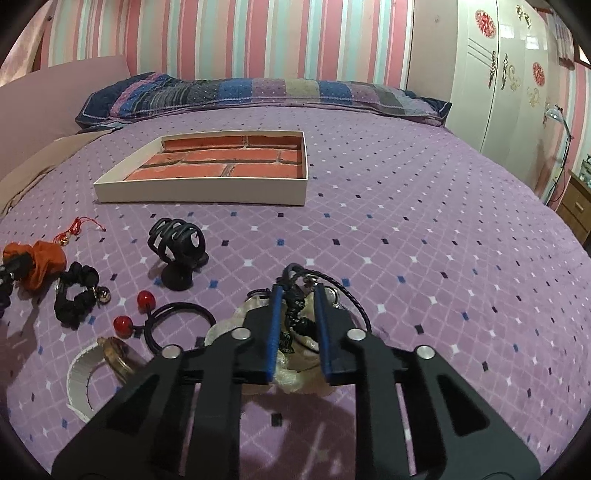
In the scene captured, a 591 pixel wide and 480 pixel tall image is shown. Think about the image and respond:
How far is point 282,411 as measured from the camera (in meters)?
0.102

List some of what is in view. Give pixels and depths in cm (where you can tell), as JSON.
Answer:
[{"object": "brick-lined tray", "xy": [206, 194], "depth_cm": 26.5}, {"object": "black braided cord bracelet", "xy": [299, 307]}, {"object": "watch", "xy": [110, 358]}, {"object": "pale pouch", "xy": [295, 373], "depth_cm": 9.9}, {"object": "bed", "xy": [406, 222], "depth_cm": 26.5}, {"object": "black scrunchie", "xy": [75, 295]}]

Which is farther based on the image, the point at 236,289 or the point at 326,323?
the point at 236,289

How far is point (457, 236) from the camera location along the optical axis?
247 millimetres

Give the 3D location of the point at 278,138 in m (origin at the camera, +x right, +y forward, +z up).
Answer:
(-0.034, 0.452, 0.204)

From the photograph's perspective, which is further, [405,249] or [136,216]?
[136,216]

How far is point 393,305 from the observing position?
166 mm

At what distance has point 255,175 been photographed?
34.0cm

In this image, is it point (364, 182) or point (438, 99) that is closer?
point (364, 182)

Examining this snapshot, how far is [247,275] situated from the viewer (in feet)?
0.607

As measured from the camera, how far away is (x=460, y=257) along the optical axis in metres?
0.215

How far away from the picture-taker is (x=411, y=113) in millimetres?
1045

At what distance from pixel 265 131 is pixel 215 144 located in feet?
0.377

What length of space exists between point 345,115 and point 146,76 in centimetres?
145.3

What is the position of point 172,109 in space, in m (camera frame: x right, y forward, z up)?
(-0.615, 0.900, 0.630)

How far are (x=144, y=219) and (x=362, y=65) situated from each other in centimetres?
183.8

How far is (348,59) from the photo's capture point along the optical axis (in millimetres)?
1318

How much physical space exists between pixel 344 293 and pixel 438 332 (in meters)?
0.086
